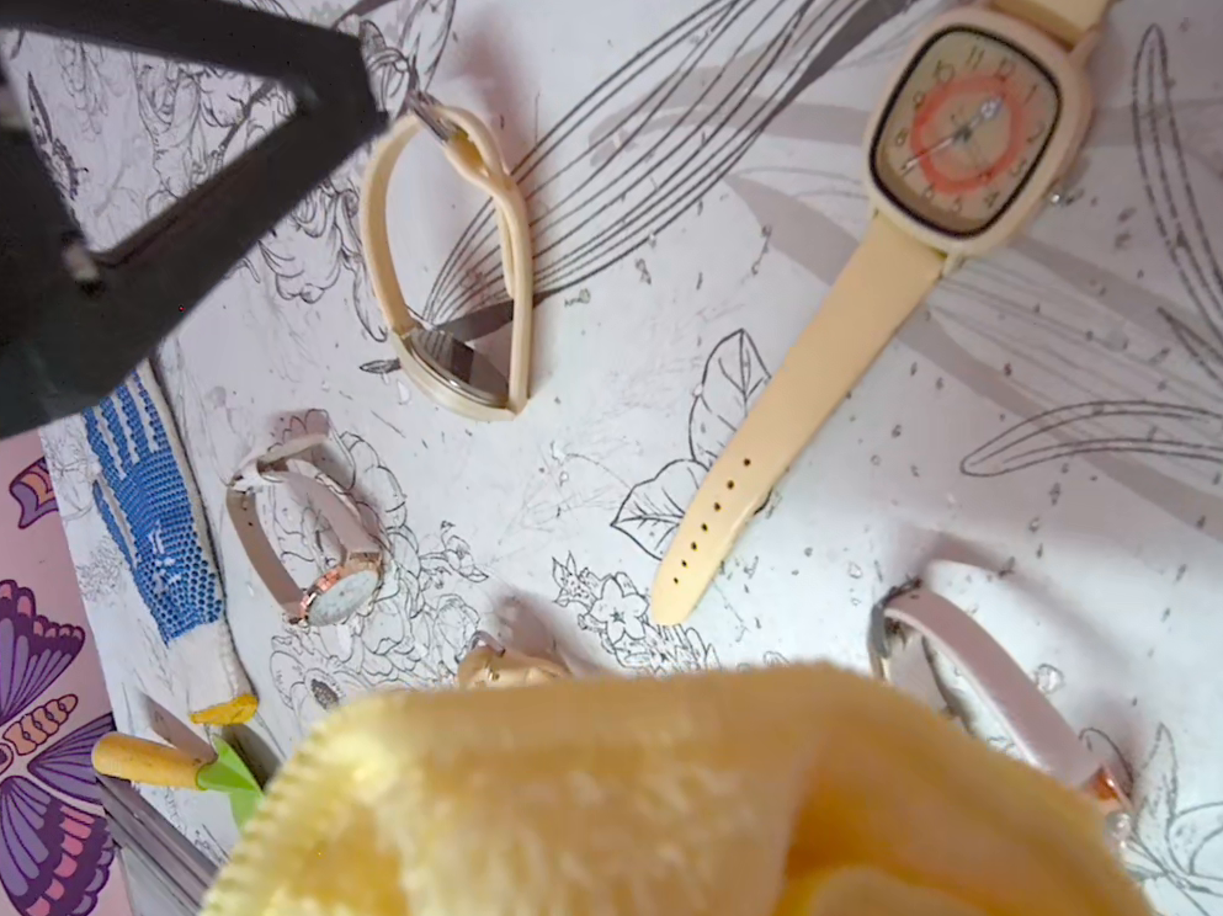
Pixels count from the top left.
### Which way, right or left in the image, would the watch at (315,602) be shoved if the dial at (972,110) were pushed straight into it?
left

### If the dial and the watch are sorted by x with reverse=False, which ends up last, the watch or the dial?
the dial

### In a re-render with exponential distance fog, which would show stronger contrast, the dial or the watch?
the dial

